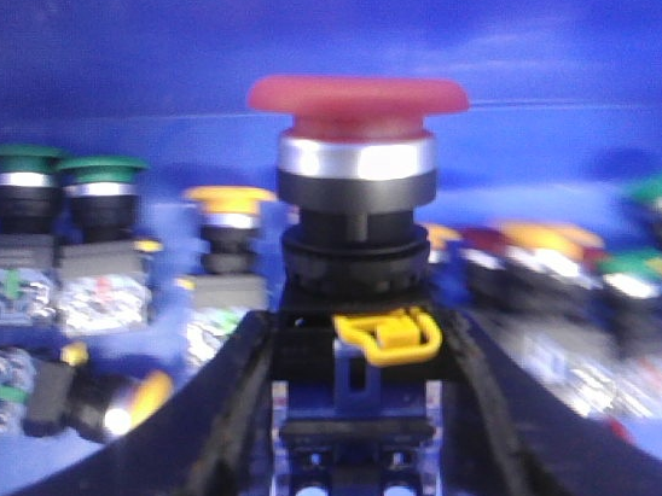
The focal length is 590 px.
Looking through the camera, point (99,171) is about 10 in away.
The z-distance from the camera to point (459,462) is 4 in.
distance from point (388,418) to point (27,155) is roughly 8 in
The 3D distance between point (285,73) and point (155,24) comes to 2 in.
